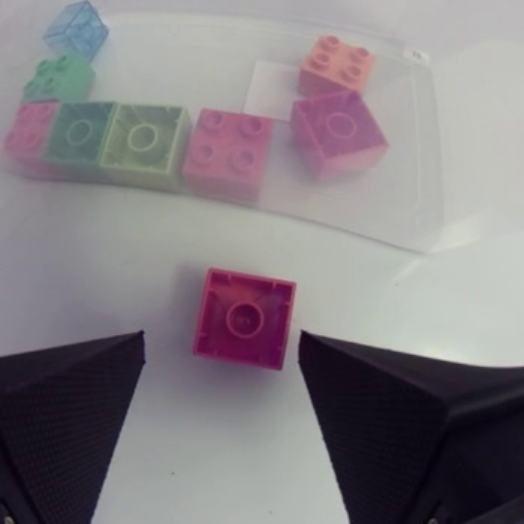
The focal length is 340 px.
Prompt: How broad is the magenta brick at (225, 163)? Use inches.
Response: Best guess: 1.2in.

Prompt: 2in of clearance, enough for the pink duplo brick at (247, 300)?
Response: Yes

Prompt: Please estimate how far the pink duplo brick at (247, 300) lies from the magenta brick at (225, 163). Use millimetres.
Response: That's roughly 54mm.

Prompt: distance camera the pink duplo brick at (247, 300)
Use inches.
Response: That's 4.7in.

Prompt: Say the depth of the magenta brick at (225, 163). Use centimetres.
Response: The depth is 13.3cm.

